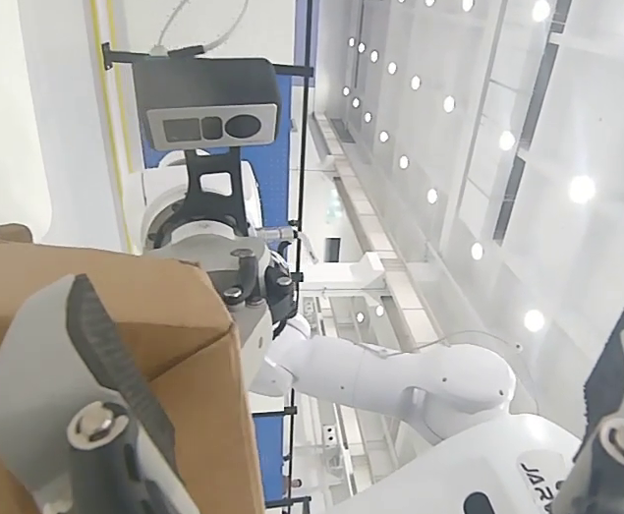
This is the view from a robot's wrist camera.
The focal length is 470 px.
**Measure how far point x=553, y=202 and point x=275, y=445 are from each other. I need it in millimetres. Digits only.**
4206

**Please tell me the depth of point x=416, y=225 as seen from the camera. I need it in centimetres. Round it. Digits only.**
797

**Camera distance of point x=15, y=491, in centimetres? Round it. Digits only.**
14

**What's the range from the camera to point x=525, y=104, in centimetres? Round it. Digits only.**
582

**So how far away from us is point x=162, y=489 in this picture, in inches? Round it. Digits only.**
3

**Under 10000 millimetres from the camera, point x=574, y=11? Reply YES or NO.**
YES

